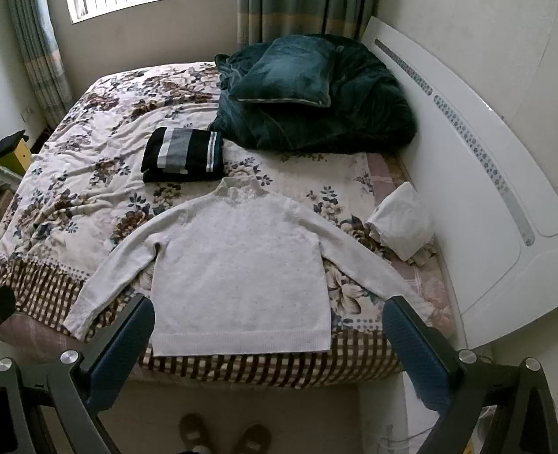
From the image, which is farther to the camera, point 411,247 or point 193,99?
point 193,99

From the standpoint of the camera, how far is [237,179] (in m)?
0.934

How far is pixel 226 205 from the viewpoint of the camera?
2.892 ft

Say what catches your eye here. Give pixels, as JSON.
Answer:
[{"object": "white headboard", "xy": [504, 193]}]

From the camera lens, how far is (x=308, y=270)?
2.501 ft

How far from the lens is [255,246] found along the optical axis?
2.612 ft

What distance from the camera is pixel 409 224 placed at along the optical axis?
31.57 inches

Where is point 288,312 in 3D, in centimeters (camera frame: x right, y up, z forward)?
(2.6, -22.3, 68.4)

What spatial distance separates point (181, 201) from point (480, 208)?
3.285ft

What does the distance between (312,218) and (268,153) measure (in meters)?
0.366

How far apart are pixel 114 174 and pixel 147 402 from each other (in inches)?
37.67

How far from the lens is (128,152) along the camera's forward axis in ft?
3.294

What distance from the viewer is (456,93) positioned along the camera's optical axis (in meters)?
0.787

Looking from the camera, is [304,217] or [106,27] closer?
[304,217]

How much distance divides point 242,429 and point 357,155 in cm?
123.2

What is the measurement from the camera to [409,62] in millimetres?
1049

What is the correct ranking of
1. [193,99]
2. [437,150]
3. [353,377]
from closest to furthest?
[353,377] → [437,150] → [193,99]

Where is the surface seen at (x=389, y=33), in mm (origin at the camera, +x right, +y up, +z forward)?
(652, 1105, 1178)
